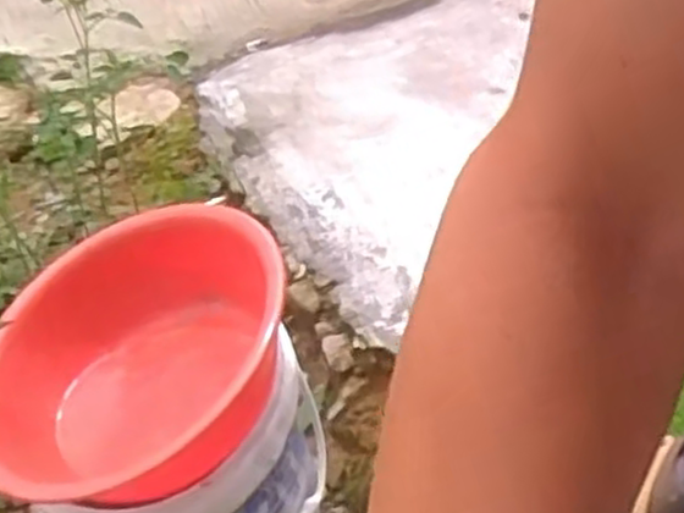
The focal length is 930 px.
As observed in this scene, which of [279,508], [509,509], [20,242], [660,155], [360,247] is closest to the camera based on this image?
[660,155]

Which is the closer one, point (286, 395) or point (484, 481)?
point (484, 481)

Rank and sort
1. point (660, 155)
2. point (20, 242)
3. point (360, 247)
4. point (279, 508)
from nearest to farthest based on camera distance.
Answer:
1. point (660, 155)
2. point (279, 508)
3. point (360, 247)
4. point (20, 242)

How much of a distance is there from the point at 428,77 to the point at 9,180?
0.709 m

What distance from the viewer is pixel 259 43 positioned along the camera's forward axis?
173.1cm

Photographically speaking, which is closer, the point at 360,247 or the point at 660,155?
the point at 660,155

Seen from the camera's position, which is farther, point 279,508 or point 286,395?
point 279,508

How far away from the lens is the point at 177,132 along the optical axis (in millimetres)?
1574

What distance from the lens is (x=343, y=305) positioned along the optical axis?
1.224m

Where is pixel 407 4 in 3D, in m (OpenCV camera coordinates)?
(0.120, -0.467, 1.748)

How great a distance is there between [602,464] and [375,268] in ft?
3.197

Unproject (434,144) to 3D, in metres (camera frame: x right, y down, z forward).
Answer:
(0.137, -0.166, 1.402)

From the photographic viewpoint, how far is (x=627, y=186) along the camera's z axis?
24.0cm

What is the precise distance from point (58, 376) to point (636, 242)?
2.568 ft

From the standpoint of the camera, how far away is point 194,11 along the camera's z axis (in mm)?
1782

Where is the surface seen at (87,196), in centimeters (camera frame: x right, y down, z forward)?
(-40.5, -9.6, 147.2)

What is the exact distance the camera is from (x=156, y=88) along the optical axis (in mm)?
1624

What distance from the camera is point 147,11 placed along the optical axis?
178.7cm

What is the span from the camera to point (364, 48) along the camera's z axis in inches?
63.42

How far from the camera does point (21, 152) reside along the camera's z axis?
5.172 feet

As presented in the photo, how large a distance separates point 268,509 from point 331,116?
71.9cm

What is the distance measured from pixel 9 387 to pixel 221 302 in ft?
0.738

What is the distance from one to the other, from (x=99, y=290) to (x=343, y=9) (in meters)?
1.044
